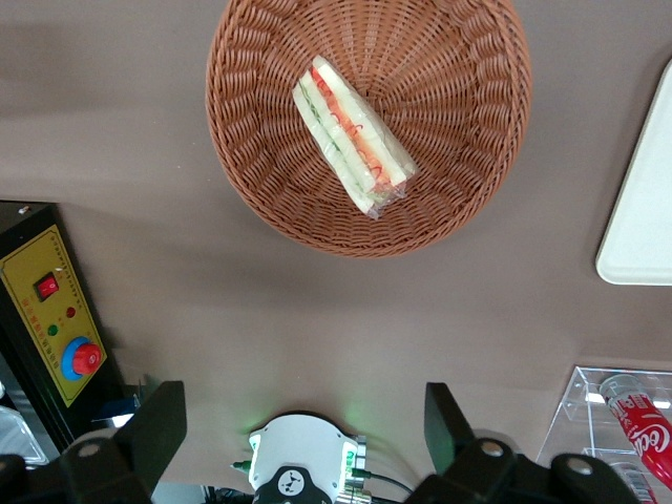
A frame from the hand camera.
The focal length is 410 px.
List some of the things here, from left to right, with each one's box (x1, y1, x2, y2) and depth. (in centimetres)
- black and yellow machine: [0, 201, 122, 459]; 51.7 cm
- brown wicker basket: [206, 0, 531, 257]; 38.6 cm
- wrapped sandwich: [293, 56, 417, 218]; 33.2 cm
- clear plastic bin: [537, 366, 672, 504]; 62.7 cm
- white tray: [596, 61, 672, 286]; 46.9 cm
- red cola bottle: [600, 374, 672, 489]; 49.8 cm

